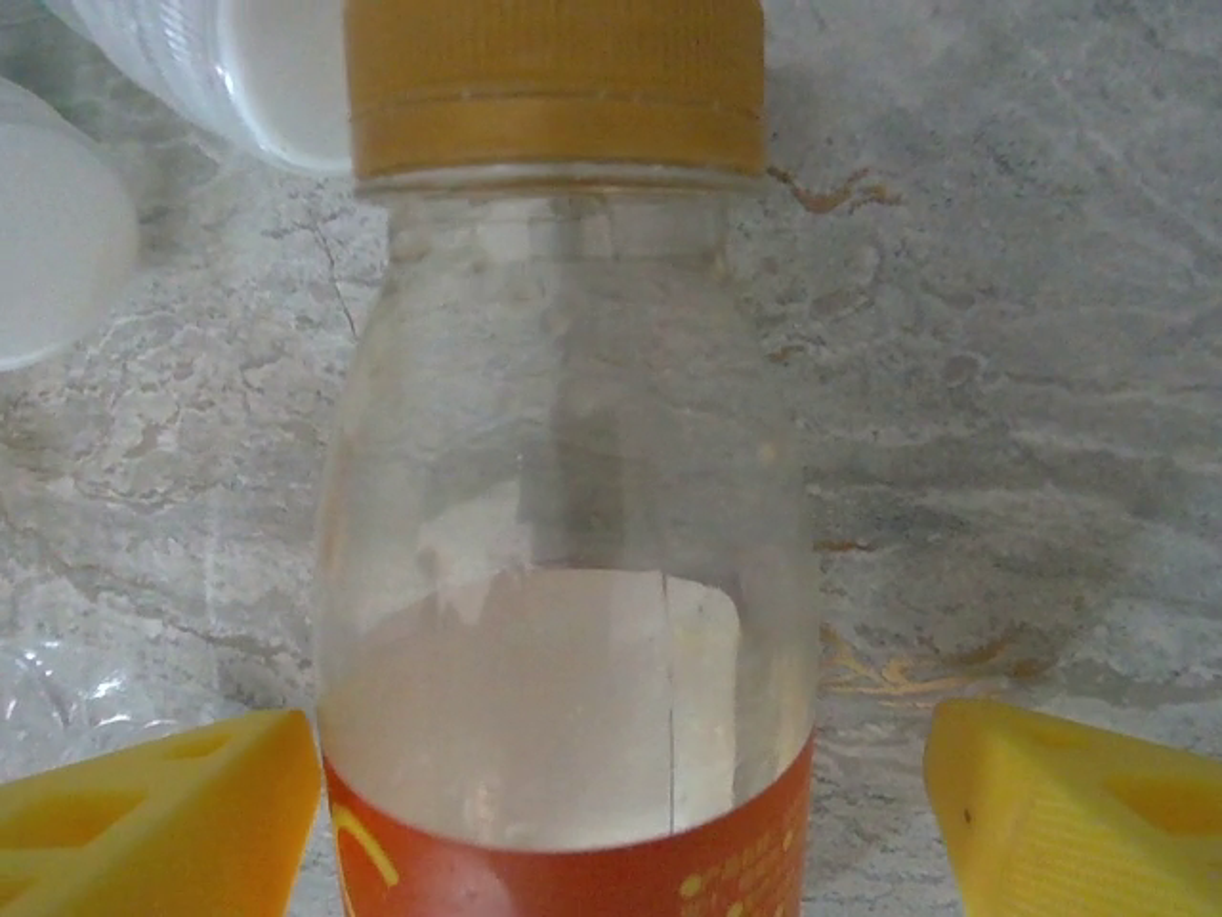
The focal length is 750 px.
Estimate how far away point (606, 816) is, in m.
0.066
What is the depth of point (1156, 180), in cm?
8.1
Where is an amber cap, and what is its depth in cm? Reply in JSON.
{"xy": [455, 81], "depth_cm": 5.9}
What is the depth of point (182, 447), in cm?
14.4
